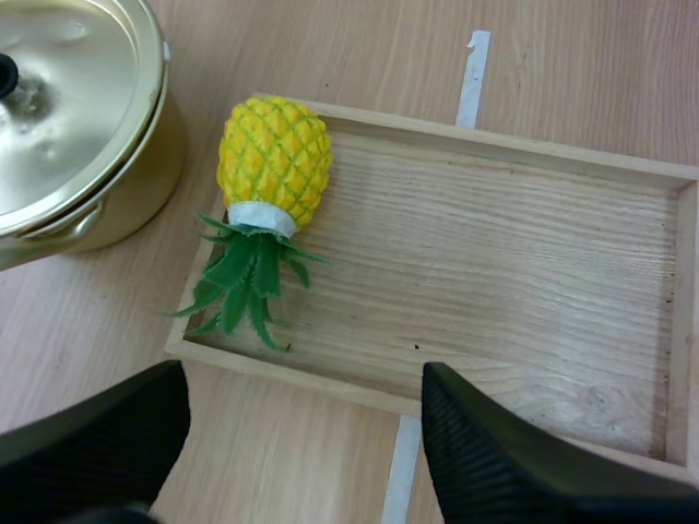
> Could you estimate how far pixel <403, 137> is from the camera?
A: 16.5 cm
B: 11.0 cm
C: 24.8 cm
C: 24.8 cm
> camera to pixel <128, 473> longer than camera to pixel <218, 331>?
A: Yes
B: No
B: No
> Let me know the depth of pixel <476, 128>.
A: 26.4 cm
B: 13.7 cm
A: 26.4 cm
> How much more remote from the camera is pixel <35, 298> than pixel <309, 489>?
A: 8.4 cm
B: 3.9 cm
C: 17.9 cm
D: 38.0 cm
B: 3.9 cm
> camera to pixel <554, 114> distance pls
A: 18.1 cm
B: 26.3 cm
B: 26.3 cm
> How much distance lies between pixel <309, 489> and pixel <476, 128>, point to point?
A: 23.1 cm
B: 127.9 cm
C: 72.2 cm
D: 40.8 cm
A: 23.1 cm
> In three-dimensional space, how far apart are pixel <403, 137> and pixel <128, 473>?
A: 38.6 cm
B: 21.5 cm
B: 21.5 cm
